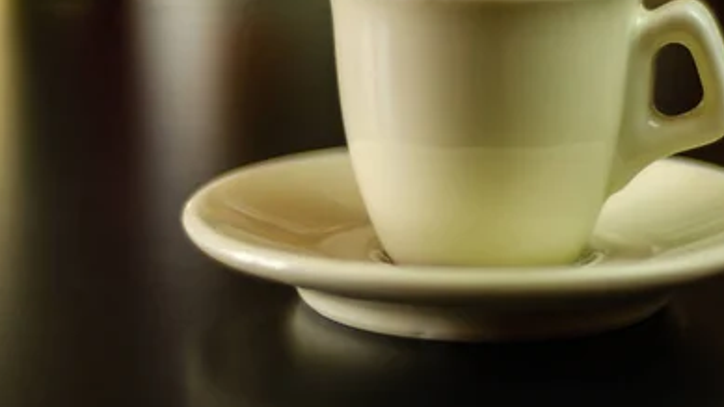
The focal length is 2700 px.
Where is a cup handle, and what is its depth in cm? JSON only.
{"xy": [639, 97], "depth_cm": 55.9}
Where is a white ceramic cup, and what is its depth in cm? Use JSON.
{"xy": [507, 97], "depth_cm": 53.6}
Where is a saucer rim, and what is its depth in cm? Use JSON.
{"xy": [471, 275], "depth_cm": 49.7}
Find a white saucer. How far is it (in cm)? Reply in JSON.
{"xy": [479, 305], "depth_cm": 50.2}
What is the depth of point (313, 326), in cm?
53.8
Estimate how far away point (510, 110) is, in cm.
53.7
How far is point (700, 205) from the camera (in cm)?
58.3
